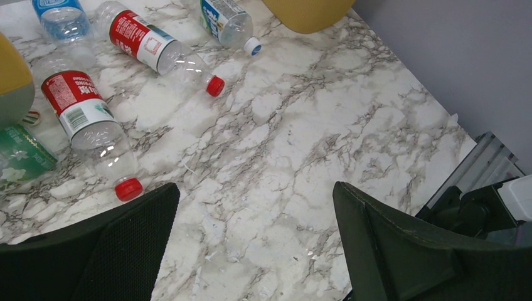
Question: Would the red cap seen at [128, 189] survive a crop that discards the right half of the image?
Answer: yes

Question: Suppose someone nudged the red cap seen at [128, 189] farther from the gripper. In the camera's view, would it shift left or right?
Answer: left

